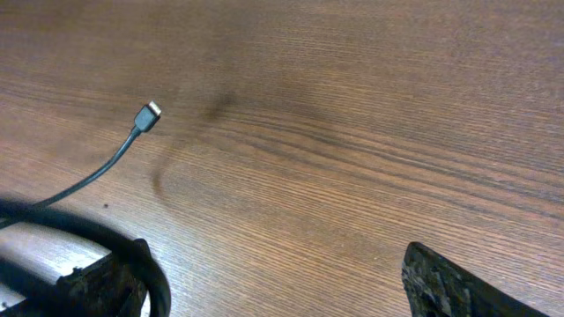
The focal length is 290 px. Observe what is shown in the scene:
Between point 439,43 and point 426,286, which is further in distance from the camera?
point 439,43

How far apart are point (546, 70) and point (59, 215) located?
17.83 inches

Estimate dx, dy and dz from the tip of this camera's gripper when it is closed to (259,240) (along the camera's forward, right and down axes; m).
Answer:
(0.139, -0.016, 0.033)

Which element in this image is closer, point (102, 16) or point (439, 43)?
point (439, 43)

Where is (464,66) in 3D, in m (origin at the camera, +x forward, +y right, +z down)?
(0.214, 0.140, -0.069)

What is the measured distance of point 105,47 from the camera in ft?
1.105

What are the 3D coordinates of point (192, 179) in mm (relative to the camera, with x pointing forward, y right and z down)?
(264, -80, 20)

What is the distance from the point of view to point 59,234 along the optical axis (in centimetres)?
29.9

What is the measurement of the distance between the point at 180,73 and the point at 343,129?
0.178 meters

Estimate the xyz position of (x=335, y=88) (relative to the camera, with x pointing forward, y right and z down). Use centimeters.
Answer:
(24.1, 4.7, -5.8)

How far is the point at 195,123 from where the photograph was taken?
0.276m

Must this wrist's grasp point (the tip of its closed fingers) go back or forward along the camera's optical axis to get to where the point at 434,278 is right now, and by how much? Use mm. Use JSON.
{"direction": "back", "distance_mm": 18}

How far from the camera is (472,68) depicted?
8.36 inches

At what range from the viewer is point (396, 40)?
234mm

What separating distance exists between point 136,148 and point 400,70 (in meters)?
0.259

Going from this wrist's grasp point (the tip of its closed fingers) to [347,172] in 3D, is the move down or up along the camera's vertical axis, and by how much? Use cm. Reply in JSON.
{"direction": "up", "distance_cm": 2.3}

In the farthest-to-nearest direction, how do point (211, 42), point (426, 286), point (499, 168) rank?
1. point (211, 42)
2. point (499, 168)
3. point (426, 286)

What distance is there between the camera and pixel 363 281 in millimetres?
205

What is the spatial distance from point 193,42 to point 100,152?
155 millimetres

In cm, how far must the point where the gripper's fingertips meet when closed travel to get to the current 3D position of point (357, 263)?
13.4

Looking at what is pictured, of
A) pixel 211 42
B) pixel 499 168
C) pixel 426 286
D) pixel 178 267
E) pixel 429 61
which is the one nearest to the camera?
pixel 426 286

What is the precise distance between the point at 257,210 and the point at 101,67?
0.259m

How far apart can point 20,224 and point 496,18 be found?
1.645 ft

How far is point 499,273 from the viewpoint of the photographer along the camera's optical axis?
0.597 feet

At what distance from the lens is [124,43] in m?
0.329

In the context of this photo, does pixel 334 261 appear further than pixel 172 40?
No

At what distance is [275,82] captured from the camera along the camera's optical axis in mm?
259
